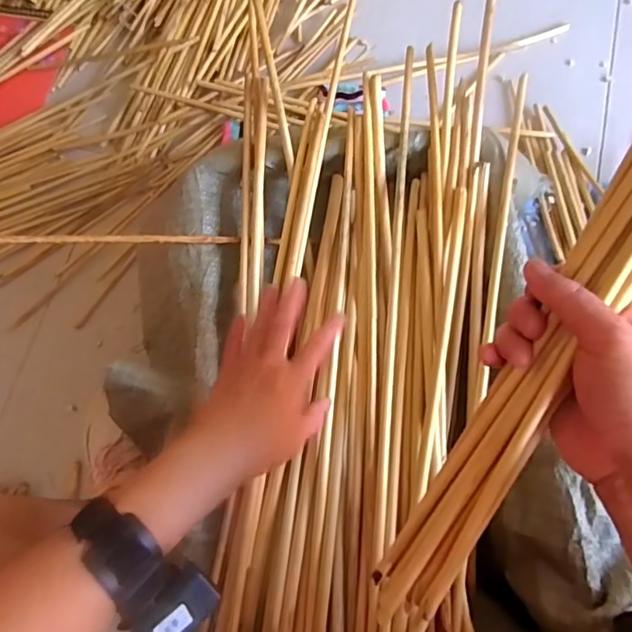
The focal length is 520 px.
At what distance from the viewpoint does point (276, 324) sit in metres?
0.45

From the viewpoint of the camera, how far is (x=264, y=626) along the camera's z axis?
46.4cm

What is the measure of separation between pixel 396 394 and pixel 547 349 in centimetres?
20.4

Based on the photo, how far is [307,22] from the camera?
2.898 ft

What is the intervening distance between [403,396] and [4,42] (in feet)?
3.33

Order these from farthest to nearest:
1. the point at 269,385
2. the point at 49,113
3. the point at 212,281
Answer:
the point at 49,113
the point at 212,281
the point at 269,385

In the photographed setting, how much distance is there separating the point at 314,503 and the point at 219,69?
72.9 centimetres

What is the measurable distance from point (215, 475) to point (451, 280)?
27.6 centimetres

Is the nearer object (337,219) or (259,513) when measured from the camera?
(259,513)

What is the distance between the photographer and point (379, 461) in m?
0.47

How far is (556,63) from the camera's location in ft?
2.86

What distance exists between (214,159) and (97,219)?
398 mm

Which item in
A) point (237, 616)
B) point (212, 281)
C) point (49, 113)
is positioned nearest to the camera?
point (237, 616)

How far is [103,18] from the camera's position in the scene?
0.91 metres

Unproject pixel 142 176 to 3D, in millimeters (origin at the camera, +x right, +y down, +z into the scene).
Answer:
(-298, -242, 849)

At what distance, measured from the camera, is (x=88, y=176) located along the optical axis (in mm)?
849

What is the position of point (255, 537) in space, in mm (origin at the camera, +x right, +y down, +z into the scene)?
(-55, 189, 481)

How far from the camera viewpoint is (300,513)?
1.583ft

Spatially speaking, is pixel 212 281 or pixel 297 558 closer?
pixel 297 558

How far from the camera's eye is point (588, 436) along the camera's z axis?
0.923 ft

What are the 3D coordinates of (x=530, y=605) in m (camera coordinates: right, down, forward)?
(0.181, 0.241, 0.487)

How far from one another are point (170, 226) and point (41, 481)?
47.2 cm
